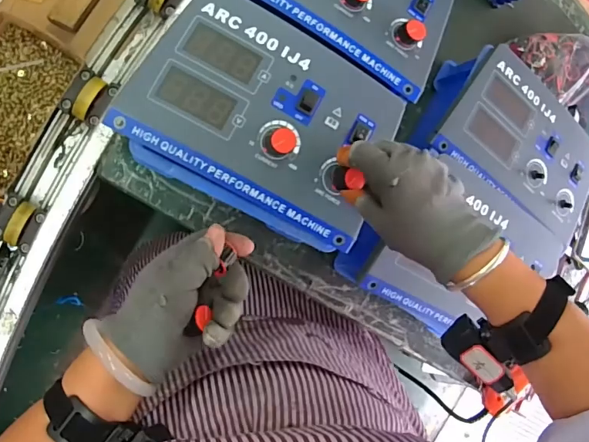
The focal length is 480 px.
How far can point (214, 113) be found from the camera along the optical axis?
0.366 m

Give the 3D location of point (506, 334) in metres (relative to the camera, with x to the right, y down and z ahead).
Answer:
(0.156, 0.080, 0.315)

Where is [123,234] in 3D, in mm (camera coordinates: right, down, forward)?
(-449, 29, 1189)

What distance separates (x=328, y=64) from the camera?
38.9 centimetres

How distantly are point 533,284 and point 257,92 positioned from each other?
0.257 metres

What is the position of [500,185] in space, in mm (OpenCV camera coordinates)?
(215, -41, 462)

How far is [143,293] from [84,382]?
7.4cm

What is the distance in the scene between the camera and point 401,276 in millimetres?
432

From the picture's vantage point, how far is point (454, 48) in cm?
56.2

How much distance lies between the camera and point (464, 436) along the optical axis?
62.67 inches

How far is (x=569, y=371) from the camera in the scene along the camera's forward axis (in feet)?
0.931

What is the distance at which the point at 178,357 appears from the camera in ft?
1.023

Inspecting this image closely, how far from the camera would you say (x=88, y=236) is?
113.6cm

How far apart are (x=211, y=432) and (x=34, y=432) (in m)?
0.129

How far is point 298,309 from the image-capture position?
494 millimetres
